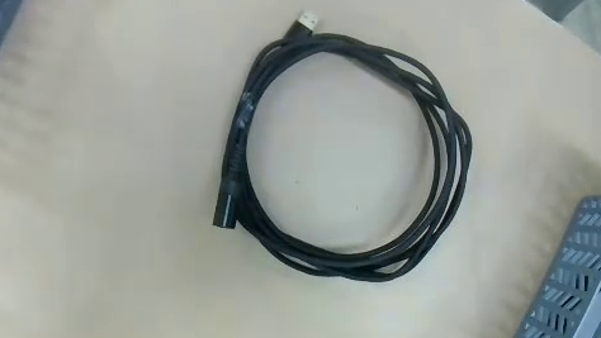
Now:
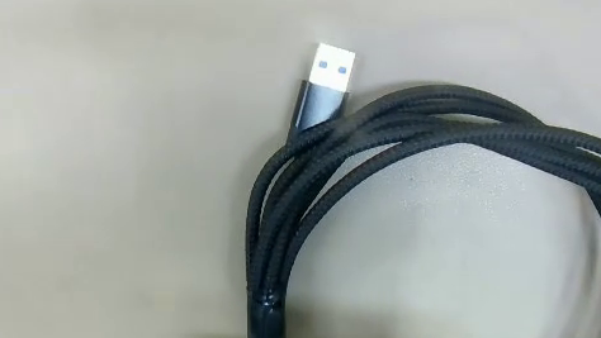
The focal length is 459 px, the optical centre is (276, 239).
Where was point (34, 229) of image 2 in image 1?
[146, 49]
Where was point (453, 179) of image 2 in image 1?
[351, 86]
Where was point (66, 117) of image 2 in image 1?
[189, 6]
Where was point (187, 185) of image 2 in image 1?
[231, 51]
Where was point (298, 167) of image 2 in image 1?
[283, 53]
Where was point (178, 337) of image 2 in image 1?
[194, 122]
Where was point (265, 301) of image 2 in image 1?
[248, 102]
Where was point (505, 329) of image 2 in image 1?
[366, 177]
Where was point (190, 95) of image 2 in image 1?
[248, 16]
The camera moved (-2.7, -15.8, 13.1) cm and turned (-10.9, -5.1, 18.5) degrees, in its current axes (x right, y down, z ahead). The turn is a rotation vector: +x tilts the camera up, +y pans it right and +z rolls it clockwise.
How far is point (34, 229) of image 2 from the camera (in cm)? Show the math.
In image 1: (146, 49)
Lens distortion: too large to triangulate
Estimated depth: about 15.6 cm
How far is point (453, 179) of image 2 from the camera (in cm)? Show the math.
In image 1: (351, 86)
Lens distortion: too large to triangulate
Estimated depth: about 14.5 cm
